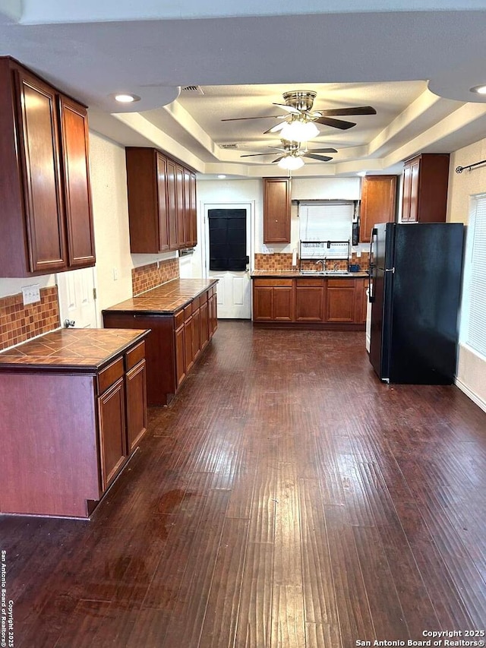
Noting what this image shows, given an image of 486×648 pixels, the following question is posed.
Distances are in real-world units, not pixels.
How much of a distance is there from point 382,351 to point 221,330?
313cm

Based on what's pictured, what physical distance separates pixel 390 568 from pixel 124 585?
1.23 metres

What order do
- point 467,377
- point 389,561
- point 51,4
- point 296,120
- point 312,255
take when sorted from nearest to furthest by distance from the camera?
point 51,4
point 389,561
point 296,120
point 467,377
point 312,255

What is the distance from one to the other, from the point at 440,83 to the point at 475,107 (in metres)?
1.04

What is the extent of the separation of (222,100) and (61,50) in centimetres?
205

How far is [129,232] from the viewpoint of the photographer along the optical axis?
15.1ft

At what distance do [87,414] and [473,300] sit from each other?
381 cm

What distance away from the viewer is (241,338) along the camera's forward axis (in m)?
6.88

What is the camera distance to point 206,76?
2.41 meters

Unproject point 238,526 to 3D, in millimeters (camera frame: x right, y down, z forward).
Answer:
(-27, 1089, 2492)

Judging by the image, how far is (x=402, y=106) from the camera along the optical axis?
13.6 ft

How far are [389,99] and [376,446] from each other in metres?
2.85

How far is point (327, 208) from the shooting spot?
769 cm

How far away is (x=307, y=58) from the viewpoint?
85.8 inches

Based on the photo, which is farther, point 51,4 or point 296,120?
point 296,120

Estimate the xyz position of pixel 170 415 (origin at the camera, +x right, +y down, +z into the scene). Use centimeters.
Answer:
(-63, 79, 402)

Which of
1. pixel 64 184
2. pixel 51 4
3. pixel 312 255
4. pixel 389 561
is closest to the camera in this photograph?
pixel 51 4

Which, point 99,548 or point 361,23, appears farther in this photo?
point 99,548

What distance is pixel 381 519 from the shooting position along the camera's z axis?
8.34 feet

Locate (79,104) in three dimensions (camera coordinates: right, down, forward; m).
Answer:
(-1.02, -1.37, 2.88)

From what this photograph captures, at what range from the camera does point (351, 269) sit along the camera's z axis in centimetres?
760

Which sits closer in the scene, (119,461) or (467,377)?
(119,461)

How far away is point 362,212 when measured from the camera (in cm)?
732
